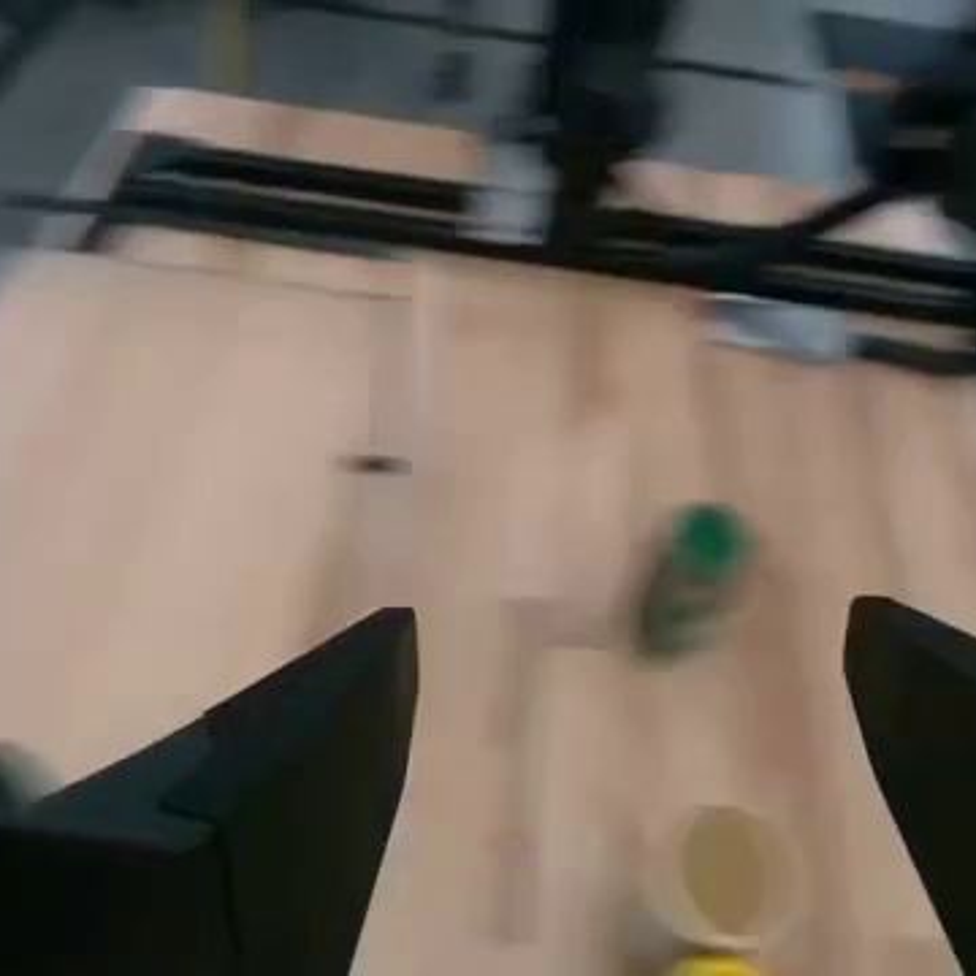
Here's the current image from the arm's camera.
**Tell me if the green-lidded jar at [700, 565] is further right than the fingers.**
yes

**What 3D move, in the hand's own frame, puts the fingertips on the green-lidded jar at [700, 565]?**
right 0.067 m, then down 0.133 m, then forward 0.320 m

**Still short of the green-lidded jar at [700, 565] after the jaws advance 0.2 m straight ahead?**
yes

